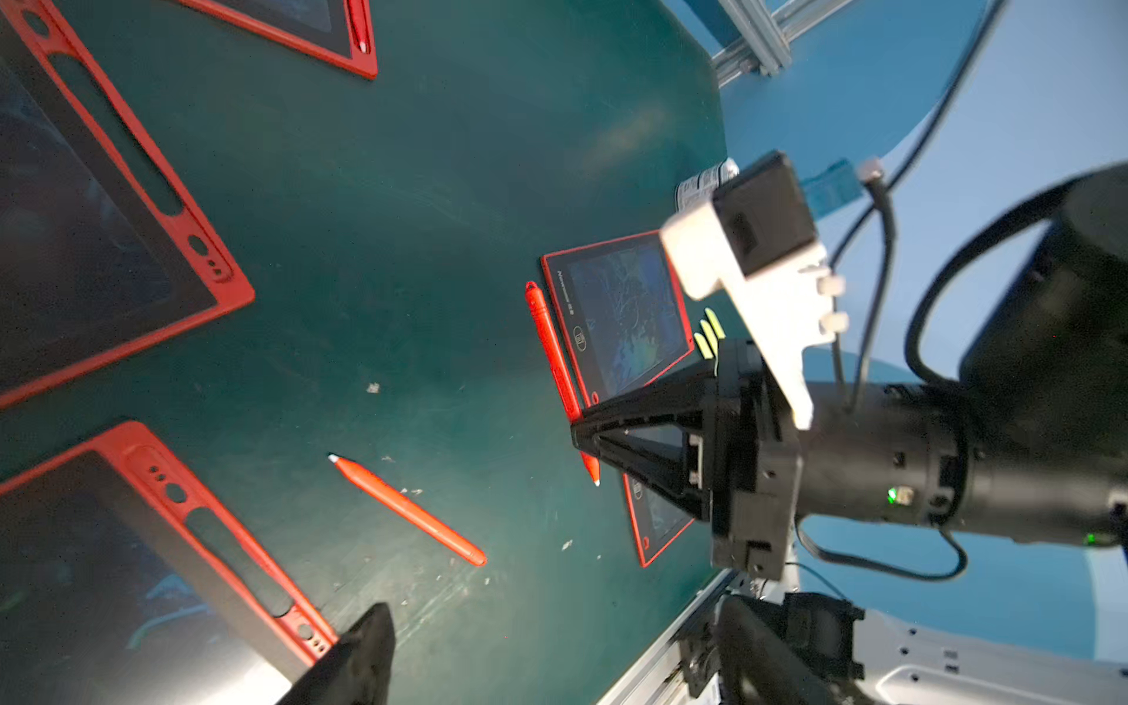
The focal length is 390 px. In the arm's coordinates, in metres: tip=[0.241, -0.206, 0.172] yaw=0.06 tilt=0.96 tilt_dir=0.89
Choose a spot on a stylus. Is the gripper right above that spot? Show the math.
Stylus: pixel (354, 471)
Going straight down, the gripper lands at: (346, 530)
Gap right in the image ≈ 0.001 m
Gap up in the image ≈ 0.028 m
Image right, in the arm's axes = (cos(yaw), sin(yaw)) = (cos(0.06), sin(0.06)) = (0.998, 0.060)
Image up, in the arm's axes = (-sin(yaw), cos(yaw)) = (-0.060, 0.998)
Move = gap right × image right + gap up × image up = 0.001 × (0.998, 0.060) + 0.028 × (-0.060, 0.998) = (-0.001, 0.028) m
New position = tip + move = (0.241, -0.206) + (-0.001, 0.028) = (0.240, -0.178) m
Length of the move = √((-0.001)² + 0.028²) = 0.028 m
Lined up (within 0.02 m)? 0.028 ≥ 0.02, so no
